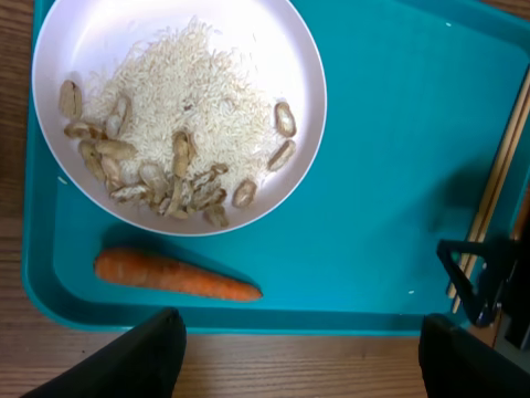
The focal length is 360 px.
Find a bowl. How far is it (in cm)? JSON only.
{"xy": [93, 29], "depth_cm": 22.2}
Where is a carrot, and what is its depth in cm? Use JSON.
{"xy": [131, 269], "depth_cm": 24.8}
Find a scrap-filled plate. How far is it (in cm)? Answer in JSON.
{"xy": [203, 61], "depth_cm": 24.5}
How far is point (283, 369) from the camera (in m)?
0.342
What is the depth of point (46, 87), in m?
0.215
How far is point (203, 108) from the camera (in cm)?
24.8
